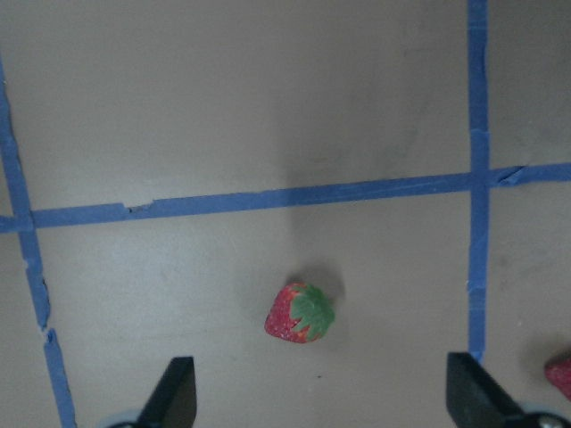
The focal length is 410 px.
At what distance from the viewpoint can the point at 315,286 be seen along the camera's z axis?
0.720 ft

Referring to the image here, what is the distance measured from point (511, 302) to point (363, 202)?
0.104m

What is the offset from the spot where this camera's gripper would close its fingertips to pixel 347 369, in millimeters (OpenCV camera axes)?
(23, 33, 82)

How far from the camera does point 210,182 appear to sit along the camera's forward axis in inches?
8.56

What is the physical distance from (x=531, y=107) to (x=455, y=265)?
9.1 cm

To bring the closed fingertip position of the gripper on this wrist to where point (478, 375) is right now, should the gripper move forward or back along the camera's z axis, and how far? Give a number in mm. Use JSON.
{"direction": "back", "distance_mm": 35}

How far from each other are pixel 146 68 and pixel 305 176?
0.096 m

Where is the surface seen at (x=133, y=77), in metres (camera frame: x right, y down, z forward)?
(-0.076, -0.069, 0.206)

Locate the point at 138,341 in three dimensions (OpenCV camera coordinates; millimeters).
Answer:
(-84, 72, 236)

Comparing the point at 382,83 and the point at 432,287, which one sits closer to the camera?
the point at 382,83

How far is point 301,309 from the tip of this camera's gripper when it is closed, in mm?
49

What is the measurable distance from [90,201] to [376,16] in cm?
17.3

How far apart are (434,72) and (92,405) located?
26.7 cm

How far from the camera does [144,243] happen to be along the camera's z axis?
22.4 centimetres

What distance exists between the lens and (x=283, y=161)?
8.49 inches

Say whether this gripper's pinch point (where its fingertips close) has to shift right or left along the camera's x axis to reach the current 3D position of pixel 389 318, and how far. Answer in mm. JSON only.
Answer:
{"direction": "right", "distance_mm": 46}

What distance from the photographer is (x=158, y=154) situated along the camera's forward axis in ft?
0.702

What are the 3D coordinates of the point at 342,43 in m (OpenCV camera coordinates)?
(0.027, -0.085, 0.204)

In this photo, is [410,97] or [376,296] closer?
[410,97]

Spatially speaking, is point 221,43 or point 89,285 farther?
point 89,285

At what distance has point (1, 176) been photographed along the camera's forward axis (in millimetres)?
215

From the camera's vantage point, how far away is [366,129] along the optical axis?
213mm

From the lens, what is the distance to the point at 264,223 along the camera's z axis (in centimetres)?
22.3

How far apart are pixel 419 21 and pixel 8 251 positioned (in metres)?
0.245

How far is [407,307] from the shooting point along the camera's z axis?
23.4 centimetres
